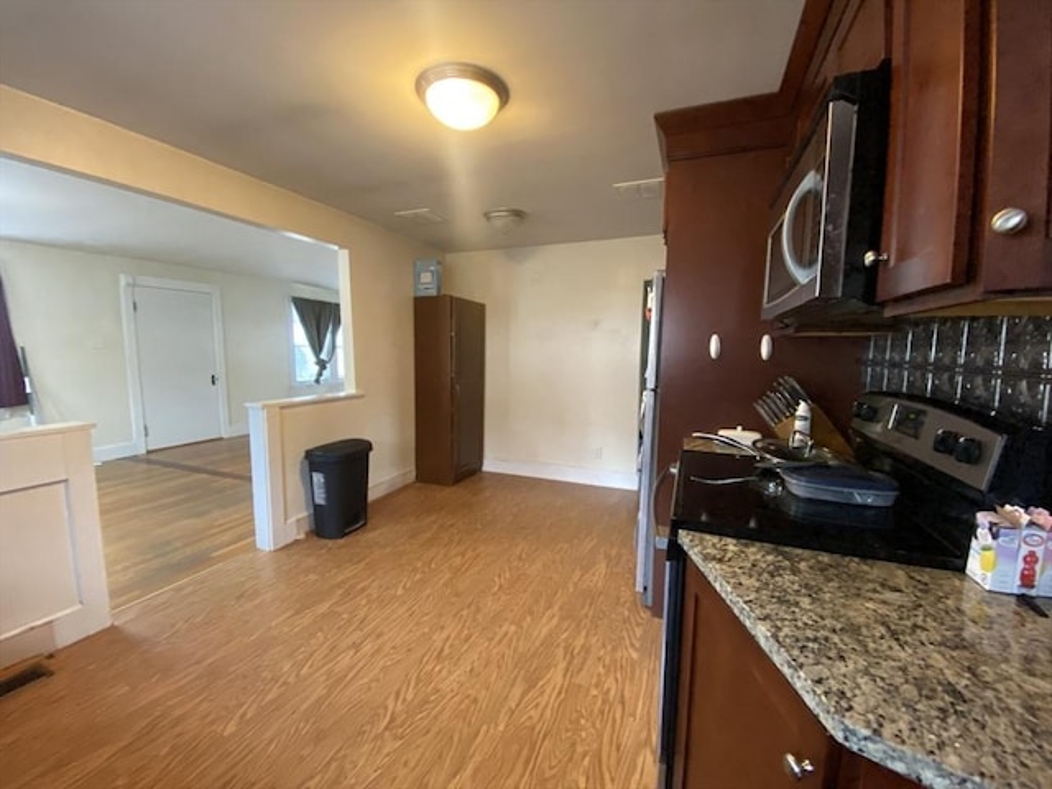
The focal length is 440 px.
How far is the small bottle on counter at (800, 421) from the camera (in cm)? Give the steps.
Edges: (801, 399), (799, 449)
Physical size ≈ 17.7 cm
Size in the image = √((801 - 799)² + (449 - 399)²) = 50 px
Depth = focal length × physical size / size in the image = 440 × 17.7 / 50 = 155.8 cm
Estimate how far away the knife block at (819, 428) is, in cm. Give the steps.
Edges: (773, 426), (854, 456)
Physical size ≈ 32.3 cm
Size in the image = √((854 - 773)² + (456 - 426)²) = 86 px
Depth = focal length × physical size / size in the image = 440 × 32.3 / 86 = 165.3 cm
